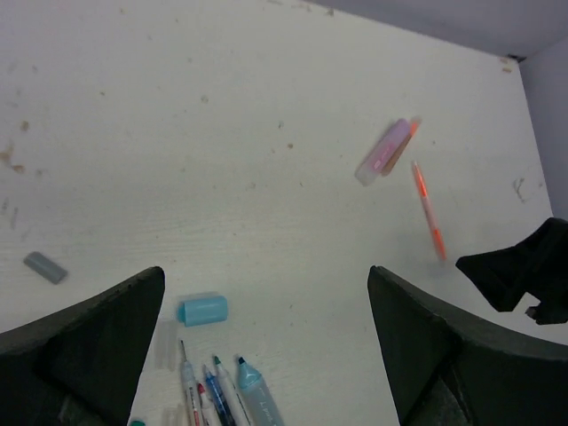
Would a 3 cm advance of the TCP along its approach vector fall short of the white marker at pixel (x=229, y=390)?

No.

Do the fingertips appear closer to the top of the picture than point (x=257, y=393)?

Yes.

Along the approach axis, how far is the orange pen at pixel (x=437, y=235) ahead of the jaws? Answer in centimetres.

Approximately 21.9 cm.

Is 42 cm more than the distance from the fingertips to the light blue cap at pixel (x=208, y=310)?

Yes.

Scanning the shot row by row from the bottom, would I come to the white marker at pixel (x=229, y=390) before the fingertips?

Yes.

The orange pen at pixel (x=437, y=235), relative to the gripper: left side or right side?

Right.

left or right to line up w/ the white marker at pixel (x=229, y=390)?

Left.

